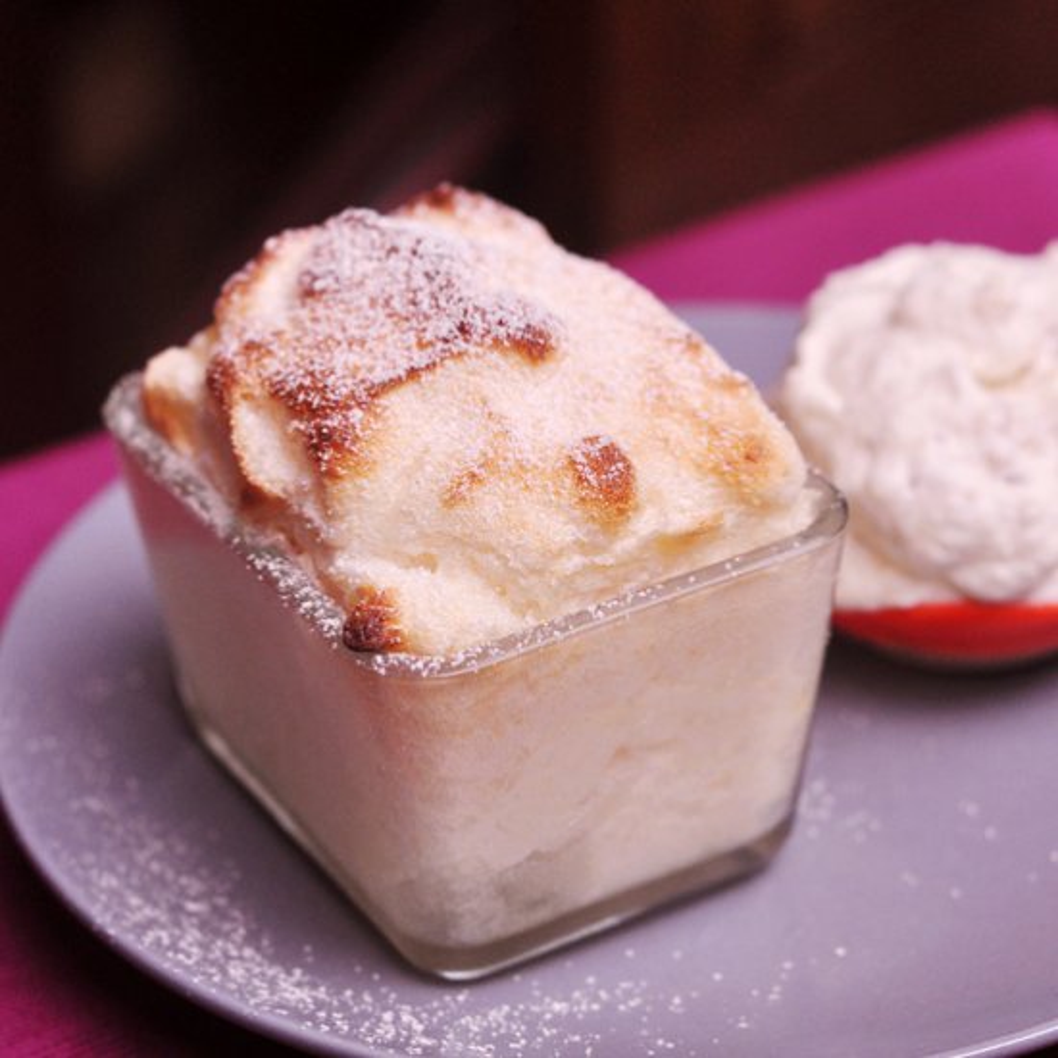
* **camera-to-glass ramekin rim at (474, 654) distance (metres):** 0.333
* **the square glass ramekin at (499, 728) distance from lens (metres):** 0.343
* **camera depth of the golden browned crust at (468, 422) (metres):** 0.350
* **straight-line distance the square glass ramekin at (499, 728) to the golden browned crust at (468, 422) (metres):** 0.043
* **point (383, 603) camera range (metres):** 0.336
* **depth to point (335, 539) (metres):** 0.344
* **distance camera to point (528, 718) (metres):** 0.344
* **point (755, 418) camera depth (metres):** 0.360
